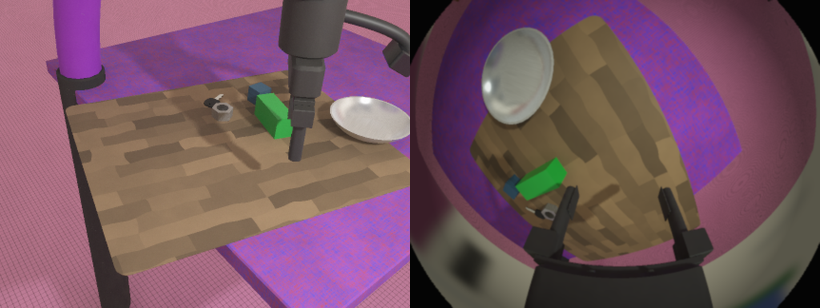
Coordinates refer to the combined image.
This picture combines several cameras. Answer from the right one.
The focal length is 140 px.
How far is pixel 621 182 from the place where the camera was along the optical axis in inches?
8.46

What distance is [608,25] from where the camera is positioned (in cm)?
12.2

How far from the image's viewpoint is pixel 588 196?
229mm

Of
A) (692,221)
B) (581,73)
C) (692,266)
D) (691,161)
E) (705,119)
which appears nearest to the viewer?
(692,266)

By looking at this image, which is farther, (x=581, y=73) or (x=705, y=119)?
(x=705, y=119)

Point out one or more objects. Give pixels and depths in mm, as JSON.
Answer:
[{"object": "bowl", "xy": [517, 76], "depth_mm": 141}, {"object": "cube", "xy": [511, 187], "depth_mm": 192}, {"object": "block", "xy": [542, 179], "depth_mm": 170}, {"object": "key", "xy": [536, 213], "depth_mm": 251}, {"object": "nut", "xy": [551, 208], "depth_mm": 230}]

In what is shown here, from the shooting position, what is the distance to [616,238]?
28.5 cm

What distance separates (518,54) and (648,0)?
1.105 metres

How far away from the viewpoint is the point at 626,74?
5.92 inches

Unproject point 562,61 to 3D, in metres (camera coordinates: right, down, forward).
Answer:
(-0.067, -0.119, 0.142)

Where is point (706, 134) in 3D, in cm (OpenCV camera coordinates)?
(14.2, -3.0, 18.0)

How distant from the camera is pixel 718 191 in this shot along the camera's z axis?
121.2cm

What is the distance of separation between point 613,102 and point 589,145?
0.066 m

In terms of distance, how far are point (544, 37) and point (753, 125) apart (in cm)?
168.1

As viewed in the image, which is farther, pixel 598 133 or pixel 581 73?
pixel 598 133

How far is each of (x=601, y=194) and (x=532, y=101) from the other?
0.587ft

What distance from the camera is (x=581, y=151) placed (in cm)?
19.4

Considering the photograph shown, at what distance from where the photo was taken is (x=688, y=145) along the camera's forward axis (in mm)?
189
